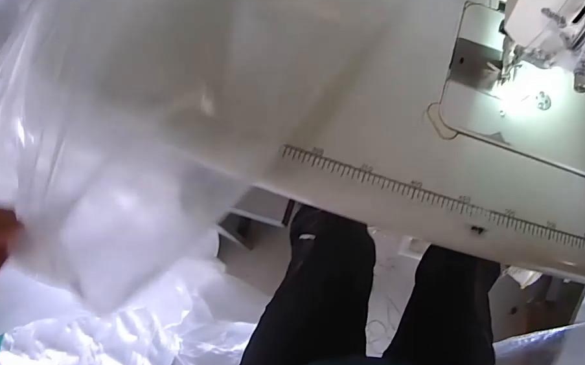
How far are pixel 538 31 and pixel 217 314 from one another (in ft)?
3.023

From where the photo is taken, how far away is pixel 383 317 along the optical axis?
985mm

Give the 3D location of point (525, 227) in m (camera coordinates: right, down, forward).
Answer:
(0.226, 0.050, 0.345)

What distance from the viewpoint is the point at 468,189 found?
361 mm

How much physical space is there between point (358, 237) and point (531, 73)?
0.331 meters

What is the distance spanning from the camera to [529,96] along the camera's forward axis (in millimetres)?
375

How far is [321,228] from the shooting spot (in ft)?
1.856

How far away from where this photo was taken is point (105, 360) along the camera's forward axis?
96.1 centimetres

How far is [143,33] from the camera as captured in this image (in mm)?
405

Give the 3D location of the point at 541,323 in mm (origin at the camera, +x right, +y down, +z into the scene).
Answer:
(622, 389, 842)

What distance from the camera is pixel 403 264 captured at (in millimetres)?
990

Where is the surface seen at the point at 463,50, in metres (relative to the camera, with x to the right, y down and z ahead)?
(0.188, -0.146, 0.398)

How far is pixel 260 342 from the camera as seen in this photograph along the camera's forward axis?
53.2 cm

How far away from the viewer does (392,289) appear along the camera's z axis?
3.277 feet

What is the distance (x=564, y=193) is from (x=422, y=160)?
0.522 ft

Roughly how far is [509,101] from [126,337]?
1.070 m
